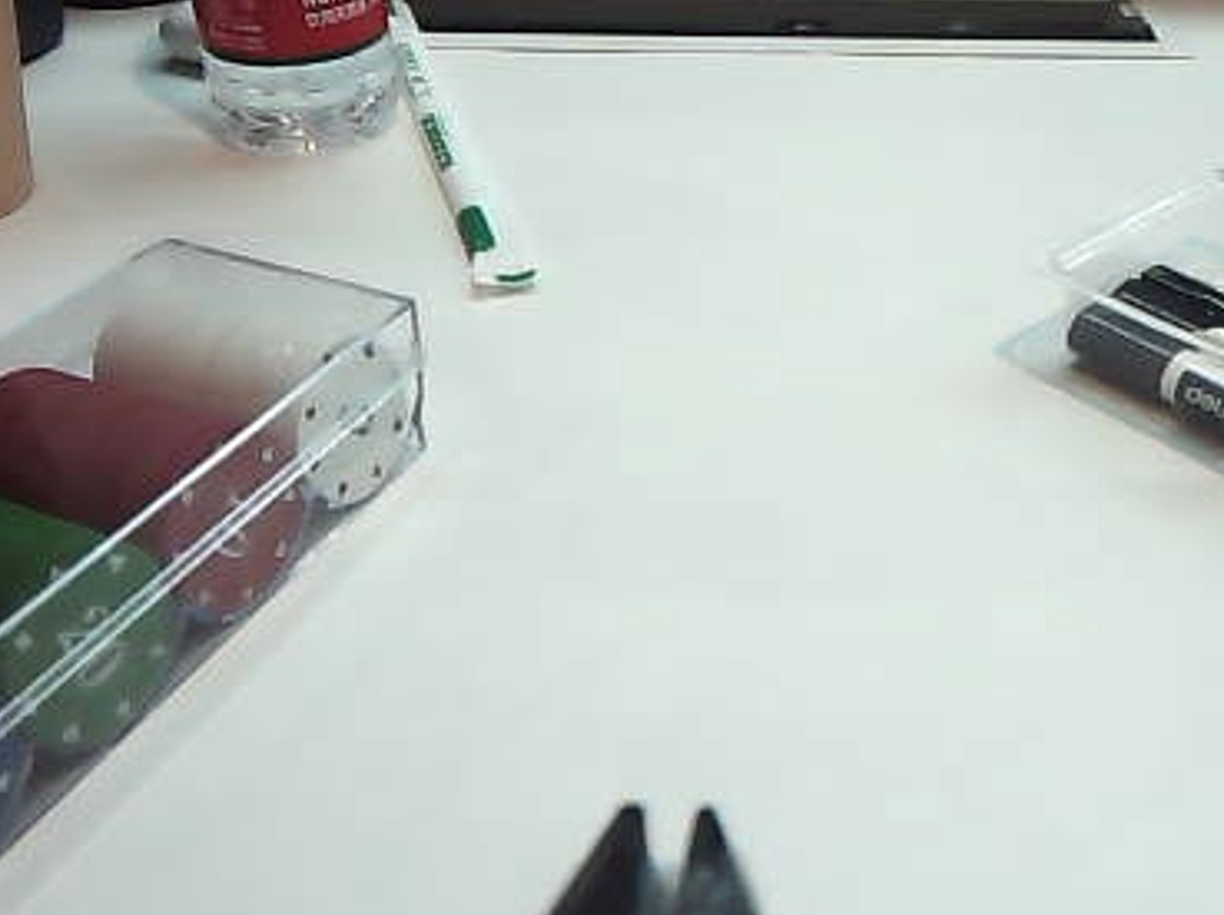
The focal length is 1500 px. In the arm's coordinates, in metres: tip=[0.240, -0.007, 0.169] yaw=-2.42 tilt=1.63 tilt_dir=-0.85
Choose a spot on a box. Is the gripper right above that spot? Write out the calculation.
Box: at (31, 545)
Spot straight below the gripper: below the image
Error right in the image: about -0.138 m
Error up in the image: about 0.163 m
Image right, in the arm's axes = (cos(yaw), sin(yaw)) = (cos(-2.42), sin(-2.42)) = (-0.751, -0.661)
Image up, in the arm's axes = (-sin(yaw), cos(yaw)) = (0.661, -0.751)
Move = error right * image right + error up * image up = -0.138 * (-0.751, -0.661) + 0.163 * (0.661, -0.751) = (0.211, -0.031) m
New position = tip + move = (0.240, -0.007) + (0.211, -0.031) = (0.451, -0.038) m
Length of the move = sqrt(0.211^2 + (-0.031)^2) = 0.213 m
Lined up (within 0.02 m)? 0.213 >= 0.02, so no
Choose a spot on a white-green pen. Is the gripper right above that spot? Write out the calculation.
White-green pen: at (495, 263)
Spot straight below the gripper: below the image
Error right in the image: about -0.088 m
Error up in the image: about 0.332 m
Image right, in the arm's axes = (cos(yaw), sin(yaw)) = (cos(-2.42), sin(-2.42)) = (-0.751, -0.661)
Image up, in the arm's axes = (-sin(yaw), cos(yaw)) = (0.661, -0.751)
Move = error right * image right + error up * image up = -0.088 * (-0.751, -0.661) + 0.332 * (0.661, -0.751) = (0.286, -0.191) m
New position = tip + move = (0.240, -0.007) + (0.286, -0.191) = (0.526, -0.198) m
Length of the move = sqrt(0.286^2 + (-0.191)^2) = 0.344 m
Lined up (within 0.02 m)? 0.344 >= 0.02, so no
